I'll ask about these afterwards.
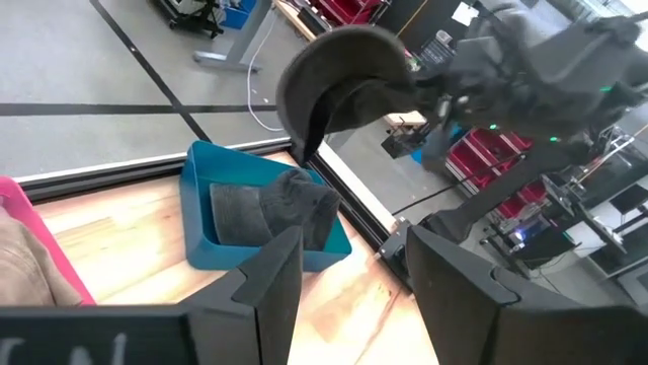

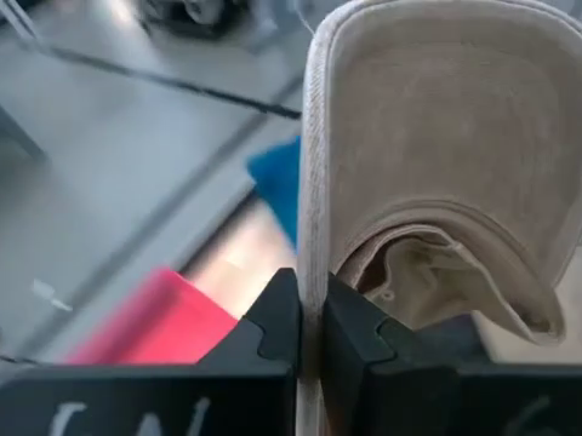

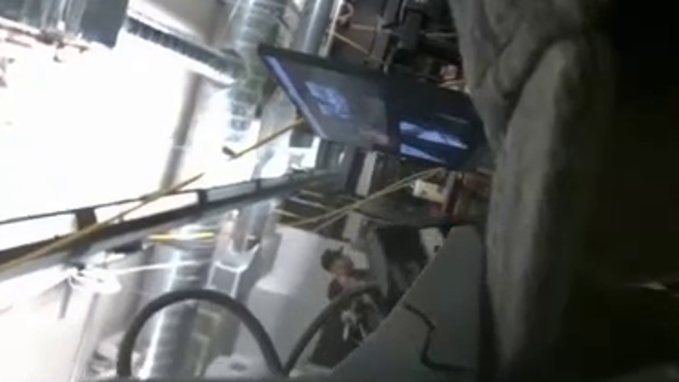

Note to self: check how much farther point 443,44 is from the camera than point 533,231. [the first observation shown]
The front-to-back separation from point 533,231 back to point 443,44 is 0.82 m.
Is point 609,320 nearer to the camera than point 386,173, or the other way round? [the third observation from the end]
Of point 386,173 and point 609,320, the shallower in depth is point 609,320.
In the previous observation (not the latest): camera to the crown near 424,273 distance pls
Seen from the camera, the crown near 424,273 lies at a depth of 0.18 m.
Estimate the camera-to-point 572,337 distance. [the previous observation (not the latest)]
Relative to the camera, point 572,337 sits at a depth of 0.36 m.
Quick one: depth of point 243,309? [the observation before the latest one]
The camera sees point 243,309 at a depth of 0.51 m.
